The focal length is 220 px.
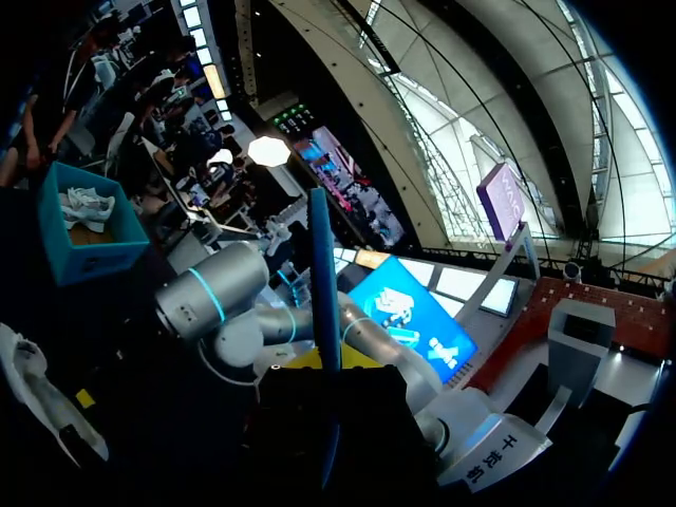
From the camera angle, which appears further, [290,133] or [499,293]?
[290,133]

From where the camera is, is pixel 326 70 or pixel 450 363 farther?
pixel 326 70

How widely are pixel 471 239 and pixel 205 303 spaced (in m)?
5.909

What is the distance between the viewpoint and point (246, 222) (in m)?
5.914

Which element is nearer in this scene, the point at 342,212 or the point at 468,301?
the point at 468,301

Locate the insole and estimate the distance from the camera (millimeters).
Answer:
(320, 276), 80 millimeters

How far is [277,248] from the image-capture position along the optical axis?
11.703ft

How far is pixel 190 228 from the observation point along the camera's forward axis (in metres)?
2.060

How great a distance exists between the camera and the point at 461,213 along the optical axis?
4.853 meters

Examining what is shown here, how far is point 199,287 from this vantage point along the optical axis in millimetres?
266

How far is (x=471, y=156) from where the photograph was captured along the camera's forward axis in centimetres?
389.6

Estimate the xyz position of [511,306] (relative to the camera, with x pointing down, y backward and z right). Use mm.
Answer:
(605, -2116, 2192)

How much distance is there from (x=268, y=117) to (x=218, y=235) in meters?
5.302

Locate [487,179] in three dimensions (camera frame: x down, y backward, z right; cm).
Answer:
(-74.9, -166.3, 142.5)

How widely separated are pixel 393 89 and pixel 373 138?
1503mm

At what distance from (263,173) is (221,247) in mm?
4069

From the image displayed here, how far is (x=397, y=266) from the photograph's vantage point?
1.673 m

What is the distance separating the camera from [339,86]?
4321 mm
